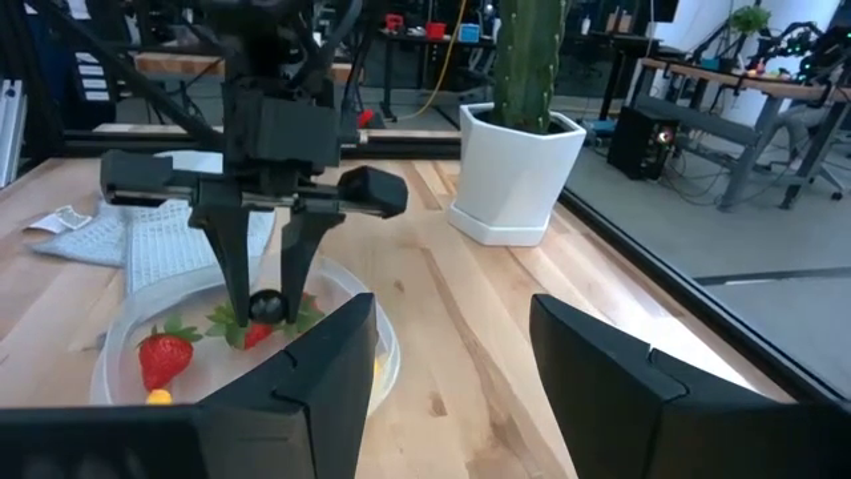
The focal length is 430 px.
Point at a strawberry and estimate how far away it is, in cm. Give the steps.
Pixel: (166, 350)
Edges: (149, 336), (183, 370)
Apparent size = √((183 - 149)² + (370 - 336)²) = 48 px
Real size ≈ 3.2 cm
Depth = focal length · real size / apparent size = 430 · 3.2 / 48 = 28.7 cm
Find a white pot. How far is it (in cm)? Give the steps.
Pixel: (515, 161)
Edges: (462, 171), (564, 183)
Apparent size = √((564 - 462)² + (183 - 171)²) = 103 px
Real size ≈ 11.0 cm
Depth = focal length · real size / apparent size = 430 · 11.0 / 103 = 45.9 cm
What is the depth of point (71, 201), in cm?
48.5
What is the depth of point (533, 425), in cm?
28.5
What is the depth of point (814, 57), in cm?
271.4
